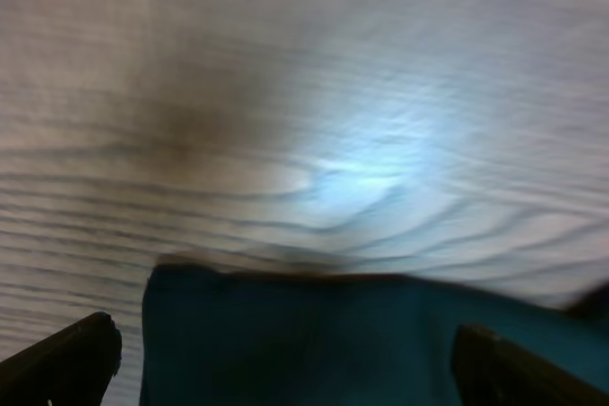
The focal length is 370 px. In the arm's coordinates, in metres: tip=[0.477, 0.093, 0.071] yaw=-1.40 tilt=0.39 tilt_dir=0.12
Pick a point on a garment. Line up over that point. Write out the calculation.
Garment: at (273, 342)
Spot straight below the gripper: (280, 269)
Gap right in the image ≈ -0.004 m
Gap up in the image ≈ -0.033 m
Image right, in the arm's axes = (cos(yaw), sin(yaw)) = (cos(-1.40), sin(-1.40)) = (0.170, -0.985)
Image up, in the arm's axes = (-sin(yaw), cos(yaw)) = (0.985, 0.170)
Move = gap right × image right + gap up × image up = -0.004 × (0.170, -0.985) + (-0.033) × (0.985, 0.170) = (-0.033, -0.002) m
New position = tip + move = (0.477, 0.093) + (-0.033, -0.002) = (0.444, 0.091) m
Length of the move = √((-0.033)² + (-0.002)²) = 0.033 m
Lined up to begin with (within 0.02 m)? 0.033 ≥ 0.02, so no
